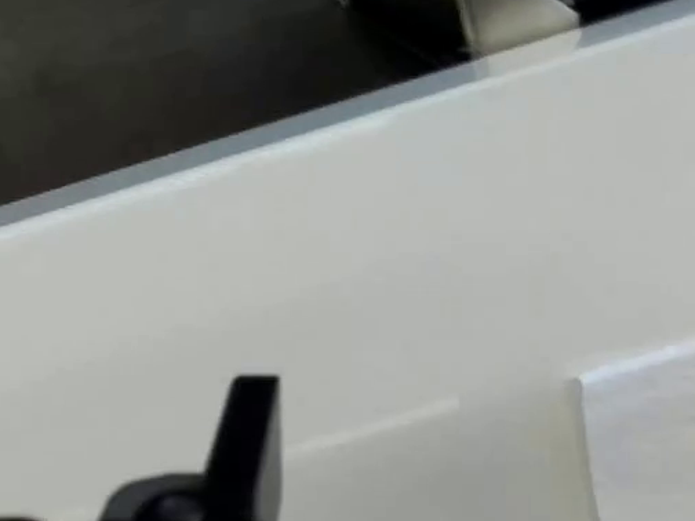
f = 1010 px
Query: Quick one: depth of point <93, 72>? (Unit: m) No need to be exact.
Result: About 1.26 m.
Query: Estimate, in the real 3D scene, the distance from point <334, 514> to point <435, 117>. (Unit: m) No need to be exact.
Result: About 0.16 m.
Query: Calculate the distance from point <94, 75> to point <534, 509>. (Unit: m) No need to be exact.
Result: About 1.00 m.
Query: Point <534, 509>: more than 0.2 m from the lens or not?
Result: Yep.
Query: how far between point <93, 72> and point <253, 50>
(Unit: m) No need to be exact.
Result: About 0.20 m.
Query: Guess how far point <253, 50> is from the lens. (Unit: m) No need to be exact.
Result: About 1.27 m.
